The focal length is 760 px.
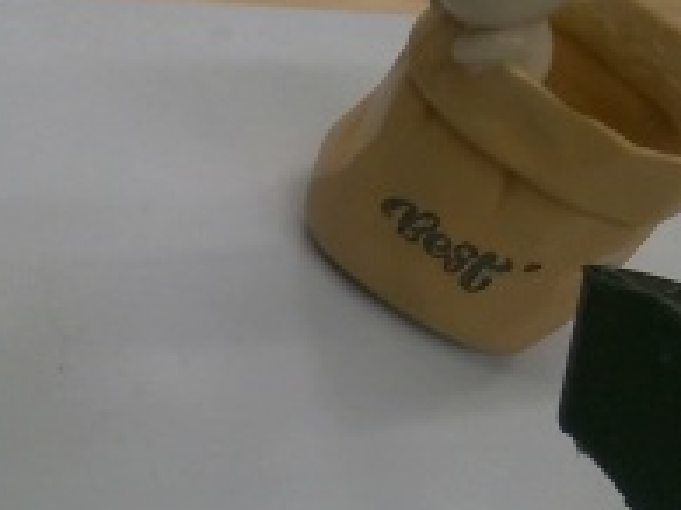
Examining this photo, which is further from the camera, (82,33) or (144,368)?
(82,33)

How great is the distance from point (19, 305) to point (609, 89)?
0.546 feet

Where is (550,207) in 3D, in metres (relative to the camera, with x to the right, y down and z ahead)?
(0.046, -0.010, 0.184)

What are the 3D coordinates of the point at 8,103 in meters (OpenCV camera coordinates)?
(-0.101, -0.047, 0.219)

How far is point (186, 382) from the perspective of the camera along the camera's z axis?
18.2cm

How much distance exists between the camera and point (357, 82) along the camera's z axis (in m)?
0.29

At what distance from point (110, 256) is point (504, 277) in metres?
0.10

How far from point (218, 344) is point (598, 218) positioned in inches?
3.68

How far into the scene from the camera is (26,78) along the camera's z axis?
230 mm

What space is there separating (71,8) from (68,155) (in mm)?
75

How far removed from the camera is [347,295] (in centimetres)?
22.1

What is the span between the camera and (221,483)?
6.64 inches

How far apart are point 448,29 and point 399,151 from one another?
31mm

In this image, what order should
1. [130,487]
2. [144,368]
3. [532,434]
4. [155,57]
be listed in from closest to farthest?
[130,487]
[144,368]
[532,434]
[155,57]

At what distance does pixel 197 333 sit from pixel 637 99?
131 millimetres

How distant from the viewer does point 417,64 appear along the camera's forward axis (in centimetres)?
18.4

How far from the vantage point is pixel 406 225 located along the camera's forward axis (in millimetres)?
200

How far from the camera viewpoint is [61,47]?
0.24 meters

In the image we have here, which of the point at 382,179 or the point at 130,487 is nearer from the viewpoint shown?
the point at 130,487

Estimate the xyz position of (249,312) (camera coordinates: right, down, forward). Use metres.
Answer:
(-0.025, 0.015, 0.203)

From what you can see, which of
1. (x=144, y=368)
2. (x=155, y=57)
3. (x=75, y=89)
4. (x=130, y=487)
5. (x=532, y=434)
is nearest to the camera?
(x=130, y=487)

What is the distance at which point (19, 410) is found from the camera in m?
0.16
